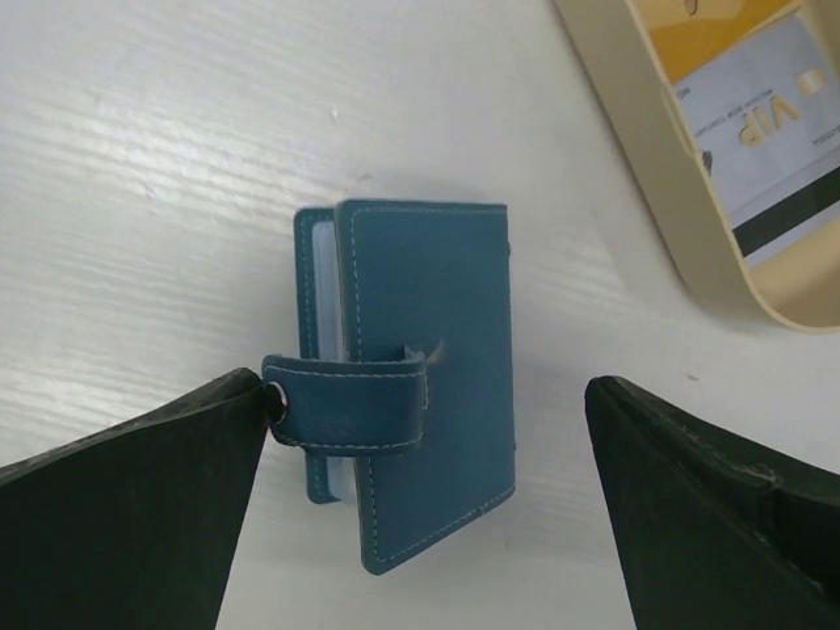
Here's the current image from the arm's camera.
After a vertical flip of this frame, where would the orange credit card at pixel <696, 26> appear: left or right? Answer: right
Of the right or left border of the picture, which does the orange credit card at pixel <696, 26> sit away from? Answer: left
